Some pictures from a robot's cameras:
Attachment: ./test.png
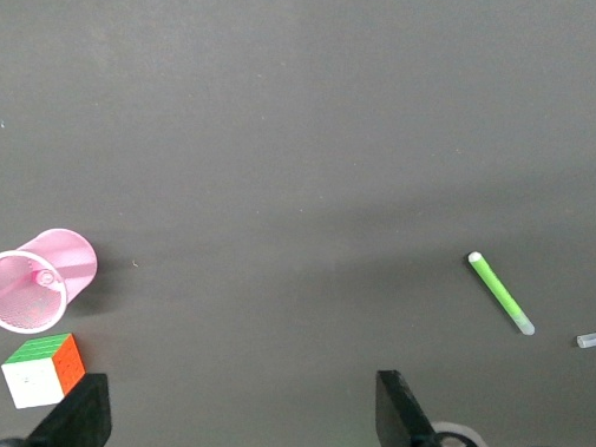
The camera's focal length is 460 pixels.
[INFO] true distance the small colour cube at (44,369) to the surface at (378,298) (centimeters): 39.8
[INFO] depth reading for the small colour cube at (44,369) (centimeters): 50.0
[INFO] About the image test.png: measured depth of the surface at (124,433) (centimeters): 59.9
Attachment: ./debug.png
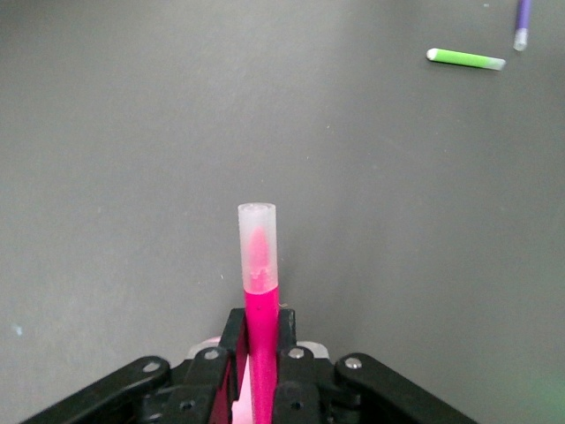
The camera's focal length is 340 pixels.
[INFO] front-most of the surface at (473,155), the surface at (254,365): surface at (254,365)
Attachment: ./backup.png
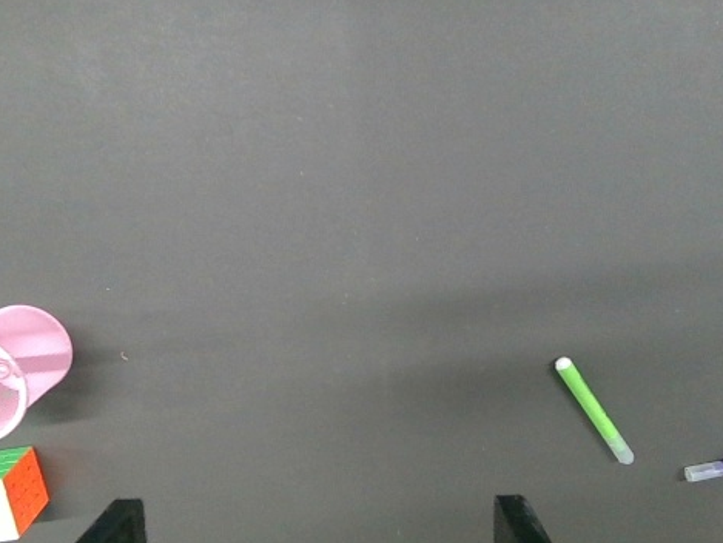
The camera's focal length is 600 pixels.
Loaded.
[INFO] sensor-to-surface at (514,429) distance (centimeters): 57.1
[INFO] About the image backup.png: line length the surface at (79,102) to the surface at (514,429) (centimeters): 48.3
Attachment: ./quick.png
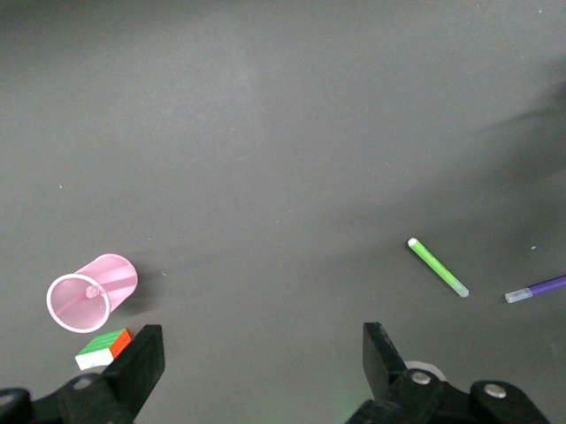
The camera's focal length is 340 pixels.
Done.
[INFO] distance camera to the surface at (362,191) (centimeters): 52.2
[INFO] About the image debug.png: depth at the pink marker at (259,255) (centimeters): 14.0
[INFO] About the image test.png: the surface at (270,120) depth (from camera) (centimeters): 50.2
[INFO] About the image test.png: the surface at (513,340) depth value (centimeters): 58.8
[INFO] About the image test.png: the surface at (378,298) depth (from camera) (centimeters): 56.5
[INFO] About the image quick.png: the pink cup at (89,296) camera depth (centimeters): 54.1
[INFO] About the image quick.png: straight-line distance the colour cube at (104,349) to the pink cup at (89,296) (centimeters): 8.7
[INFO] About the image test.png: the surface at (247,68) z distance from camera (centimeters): 48.7
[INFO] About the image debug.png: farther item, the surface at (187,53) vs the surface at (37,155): surface at (187,53)
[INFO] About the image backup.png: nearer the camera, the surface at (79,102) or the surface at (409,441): surface at (79,102)
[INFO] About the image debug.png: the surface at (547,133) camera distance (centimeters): 50.4
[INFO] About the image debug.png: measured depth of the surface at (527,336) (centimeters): 38.7
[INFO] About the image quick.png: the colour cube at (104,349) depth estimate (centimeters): 53.4
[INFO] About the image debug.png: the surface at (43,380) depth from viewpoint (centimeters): 25.5
